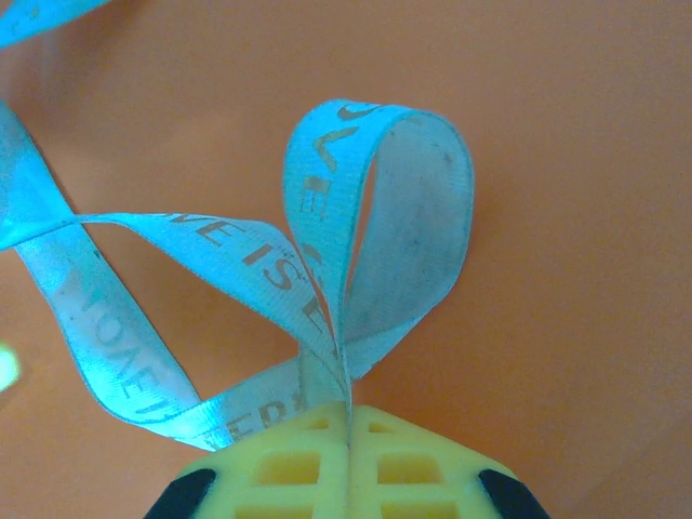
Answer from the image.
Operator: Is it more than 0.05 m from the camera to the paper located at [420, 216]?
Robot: yep
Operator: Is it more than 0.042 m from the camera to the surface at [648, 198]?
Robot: yep
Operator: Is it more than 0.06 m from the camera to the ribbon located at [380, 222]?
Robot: yep
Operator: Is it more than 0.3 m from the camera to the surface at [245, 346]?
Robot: nope
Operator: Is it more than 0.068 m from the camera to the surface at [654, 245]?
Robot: yep
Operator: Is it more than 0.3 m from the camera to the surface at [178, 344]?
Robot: nope
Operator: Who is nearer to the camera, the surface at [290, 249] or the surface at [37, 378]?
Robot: surface at [290, 249]
